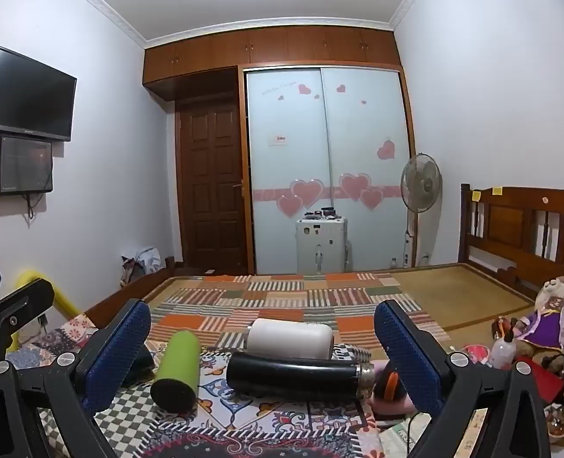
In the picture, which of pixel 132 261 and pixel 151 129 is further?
pixel 151 129

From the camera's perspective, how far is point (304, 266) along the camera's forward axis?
2015 millimetres

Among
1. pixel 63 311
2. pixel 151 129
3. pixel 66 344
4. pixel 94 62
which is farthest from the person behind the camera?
pixel 151 129

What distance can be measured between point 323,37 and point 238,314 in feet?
8.062

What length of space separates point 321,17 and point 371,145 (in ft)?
4.470

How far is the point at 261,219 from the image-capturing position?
234.4 centimetres

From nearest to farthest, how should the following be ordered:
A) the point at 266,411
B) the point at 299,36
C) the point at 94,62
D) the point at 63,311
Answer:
1. the point at 266,411
2. the point at 63,311
3. the point at 94,62
4. the point at 299,36

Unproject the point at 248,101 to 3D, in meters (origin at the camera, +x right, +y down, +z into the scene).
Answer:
(-0.282, -1.146, 2.203)

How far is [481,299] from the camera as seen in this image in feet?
3.093

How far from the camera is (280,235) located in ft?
7.715

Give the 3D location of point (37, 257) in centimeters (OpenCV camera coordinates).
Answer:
(-131.7, 15.7, 98.8)

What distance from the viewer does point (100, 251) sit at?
1.617m

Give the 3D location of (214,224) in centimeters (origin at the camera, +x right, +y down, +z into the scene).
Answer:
(-76.8, -5.7, 297.9)

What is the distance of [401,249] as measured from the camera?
2.298 m

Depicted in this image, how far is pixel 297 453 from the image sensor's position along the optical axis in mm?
230

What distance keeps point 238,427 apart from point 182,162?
3023 mm

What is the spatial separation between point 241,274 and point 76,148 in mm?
1979

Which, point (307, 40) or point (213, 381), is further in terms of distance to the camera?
point (307, 40)

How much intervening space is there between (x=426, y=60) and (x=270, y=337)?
2.259 meters

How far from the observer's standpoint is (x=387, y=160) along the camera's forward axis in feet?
7.269

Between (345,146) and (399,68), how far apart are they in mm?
1024

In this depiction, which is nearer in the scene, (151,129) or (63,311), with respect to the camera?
(63,311)

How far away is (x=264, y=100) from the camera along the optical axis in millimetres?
2198
